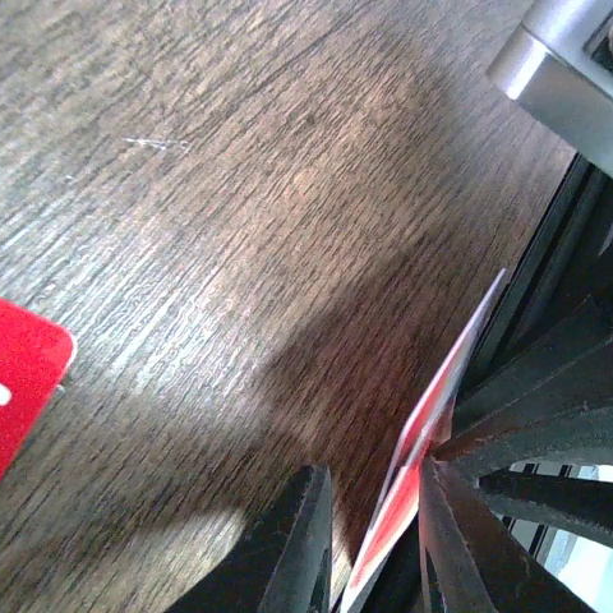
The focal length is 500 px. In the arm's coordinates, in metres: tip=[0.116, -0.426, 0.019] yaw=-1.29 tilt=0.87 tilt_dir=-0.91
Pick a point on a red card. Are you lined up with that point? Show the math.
Red card: pixel (14, 351)
Spot straight below the gripper: (337, 476)
Offset right in the image ≈ -0.052 m
Offset up in the image ≈ 0.036 m
Image right, in the arm's axes = (cos(yaw), sin(yaw)) = (cos(-1.29), sin(-1.29)) = (0.277, -0.961)
Image up, in the arm's axes = (-sin(yaw), cos(yaw)) = (0.961, 0.277)
Move = offset right · image right + offset up · image up = -0.052 · (0.277, -0.961) + 0.036 · (0.961, 0.277) = (0.020, 0.060) m
Goal = tip + move = (0.116, -0.426) + (0.020, 0.060) = (0.136, -0.366) m
Length of the move = √(0.020² + 0.060²) = 0.063 m
Lined up (within 0.02 m)? 0.063 ≥ 0.02, so no
